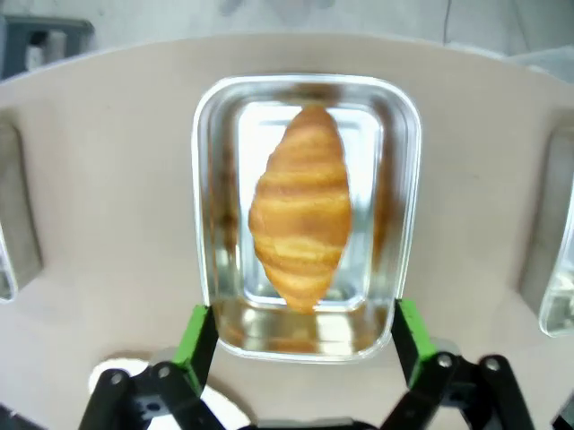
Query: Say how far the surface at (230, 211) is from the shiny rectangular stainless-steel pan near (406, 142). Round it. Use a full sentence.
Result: The segment joining the surface at (230, 211) and the shiny rectangular stainless-steel pan near (406, 142) has a length of 5 inches.
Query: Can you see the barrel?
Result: No.
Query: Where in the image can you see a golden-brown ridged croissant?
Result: (303, 218)
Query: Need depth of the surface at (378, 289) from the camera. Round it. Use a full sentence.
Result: The surface at (378, 289) is at a depth of 9 inches.
